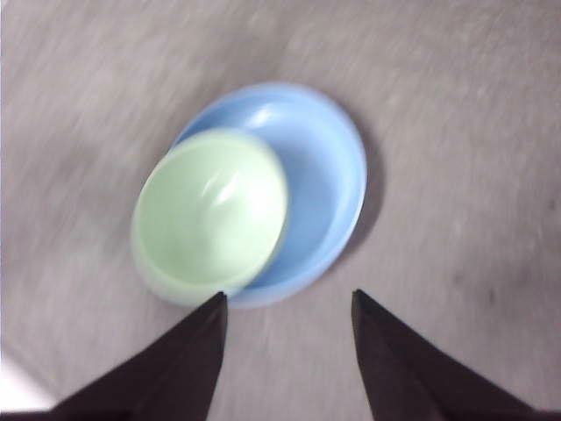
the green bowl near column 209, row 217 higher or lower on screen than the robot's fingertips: higher
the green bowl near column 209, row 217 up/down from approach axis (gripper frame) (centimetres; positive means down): 6.7
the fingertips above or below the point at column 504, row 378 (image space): above
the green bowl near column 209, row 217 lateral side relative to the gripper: left
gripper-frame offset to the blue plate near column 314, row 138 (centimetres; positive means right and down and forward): 2.4, -0.3, 25.1
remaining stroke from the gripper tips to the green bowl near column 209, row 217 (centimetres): 23.5
